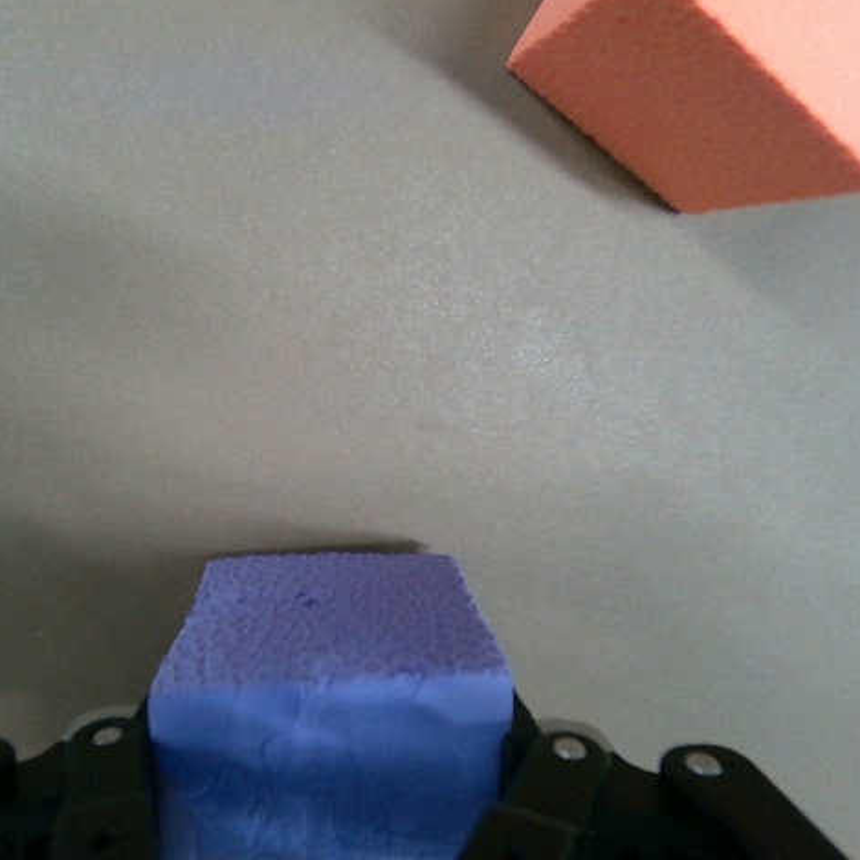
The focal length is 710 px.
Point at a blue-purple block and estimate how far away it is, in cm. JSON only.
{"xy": [332, 699], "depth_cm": 10.9}
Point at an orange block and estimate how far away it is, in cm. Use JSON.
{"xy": [736, 90], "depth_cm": 12.1}
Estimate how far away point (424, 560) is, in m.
0.155
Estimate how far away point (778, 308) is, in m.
0.189
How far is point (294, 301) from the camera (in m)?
0.161
